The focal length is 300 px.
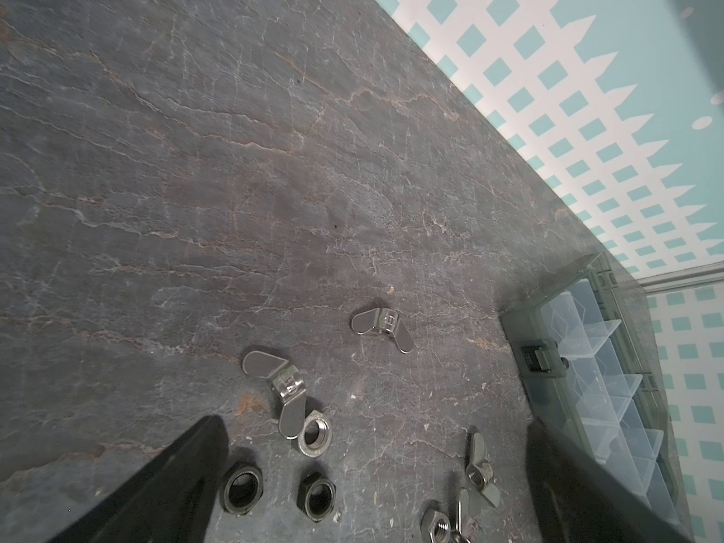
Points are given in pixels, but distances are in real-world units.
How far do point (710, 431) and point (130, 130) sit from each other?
3.214 ft

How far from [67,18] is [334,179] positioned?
190 millimetres

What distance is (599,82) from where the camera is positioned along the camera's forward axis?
421 millimetres

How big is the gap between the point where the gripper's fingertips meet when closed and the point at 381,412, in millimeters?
156

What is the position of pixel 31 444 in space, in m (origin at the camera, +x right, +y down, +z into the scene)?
(-0.147, 0.072, 0.143)

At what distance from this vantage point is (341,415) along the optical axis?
0.735ft

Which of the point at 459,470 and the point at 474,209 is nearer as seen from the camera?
the point at 459,470

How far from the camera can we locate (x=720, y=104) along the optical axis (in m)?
0.40

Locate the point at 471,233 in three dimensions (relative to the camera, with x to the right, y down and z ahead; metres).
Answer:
(0.136, -0.044, 0.367)

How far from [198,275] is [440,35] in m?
0.45

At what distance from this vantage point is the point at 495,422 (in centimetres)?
31.0

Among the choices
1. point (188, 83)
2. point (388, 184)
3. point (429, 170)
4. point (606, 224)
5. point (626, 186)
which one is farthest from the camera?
point (606, 224)

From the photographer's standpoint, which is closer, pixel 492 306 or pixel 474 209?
pixel 492 306

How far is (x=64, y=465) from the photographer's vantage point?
14.7 cm

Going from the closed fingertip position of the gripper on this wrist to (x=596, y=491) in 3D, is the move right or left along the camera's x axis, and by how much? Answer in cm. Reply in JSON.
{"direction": "right", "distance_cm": 4.8}

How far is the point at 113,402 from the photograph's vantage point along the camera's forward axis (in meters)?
0.16

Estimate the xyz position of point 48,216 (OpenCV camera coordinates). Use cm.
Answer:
(-16.3, -2.7, 16.4)

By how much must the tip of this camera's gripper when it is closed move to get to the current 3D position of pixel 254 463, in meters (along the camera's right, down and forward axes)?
(-0.066, 0.059, 0.092)

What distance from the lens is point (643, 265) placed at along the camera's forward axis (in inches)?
27.67

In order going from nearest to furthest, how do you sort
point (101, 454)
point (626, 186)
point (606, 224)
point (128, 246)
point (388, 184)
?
point (101, 454), point (128, 246), point (388, 184), point (626, 186), point (606, 224)

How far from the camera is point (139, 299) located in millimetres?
176

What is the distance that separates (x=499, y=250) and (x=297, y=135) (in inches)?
11.20

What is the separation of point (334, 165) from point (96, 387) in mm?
215

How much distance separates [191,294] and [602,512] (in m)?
0.20

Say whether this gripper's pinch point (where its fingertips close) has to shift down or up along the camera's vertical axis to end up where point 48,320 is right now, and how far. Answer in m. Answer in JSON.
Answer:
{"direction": "up", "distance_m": 0.026}

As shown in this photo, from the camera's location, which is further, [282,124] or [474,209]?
[474,209]

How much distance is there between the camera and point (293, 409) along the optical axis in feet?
0.63
